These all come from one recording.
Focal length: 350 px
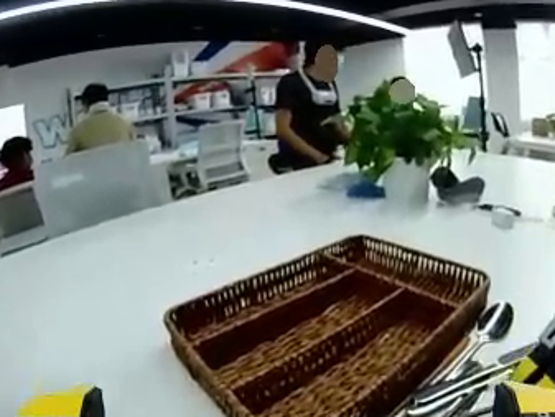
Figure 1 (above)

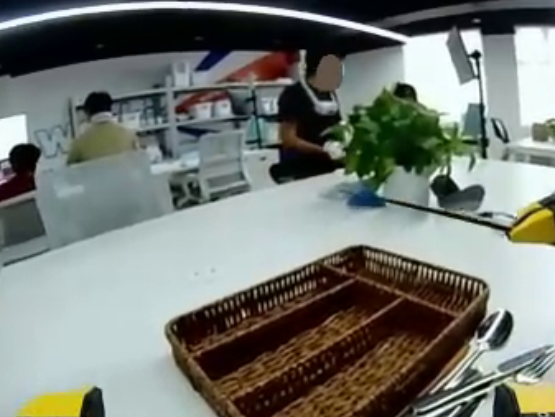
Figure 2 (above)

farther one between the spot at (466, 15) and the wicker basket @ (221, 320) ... The spot at (466, 15)
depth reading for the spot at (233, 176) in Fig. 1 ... 2.812 meters
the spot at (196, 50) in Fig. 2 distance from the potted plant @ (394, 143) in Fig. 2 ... 4.142 meters
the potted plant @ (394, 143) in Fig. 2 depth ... 0.836 meters
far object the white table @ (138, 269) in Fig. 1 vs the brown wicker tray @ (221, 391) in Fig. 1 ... The white table
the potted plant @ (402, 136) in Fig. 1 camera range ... 0.824 meters
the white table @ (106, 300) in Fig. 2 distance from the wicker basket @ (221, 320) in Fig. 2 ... 0.259 meters
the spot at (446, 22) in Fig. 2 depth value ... 4.091 meters
